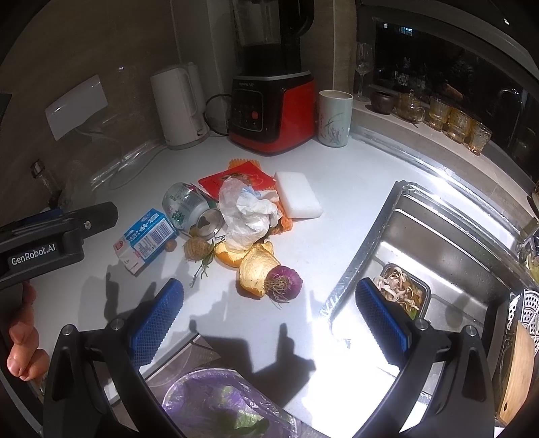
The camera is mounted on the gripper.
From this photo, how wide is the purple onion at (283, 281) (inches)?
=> 1.8
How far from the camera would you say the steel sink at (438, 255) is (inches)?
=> 16.1
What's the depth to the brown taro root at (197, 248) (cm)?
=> 29.3
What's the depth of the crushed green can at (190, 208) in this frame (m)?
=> 0.305
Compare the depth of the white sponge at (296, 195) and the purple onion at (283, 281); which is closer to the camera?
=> purple onion
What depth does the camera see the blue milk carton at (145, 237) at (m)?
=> 0.284
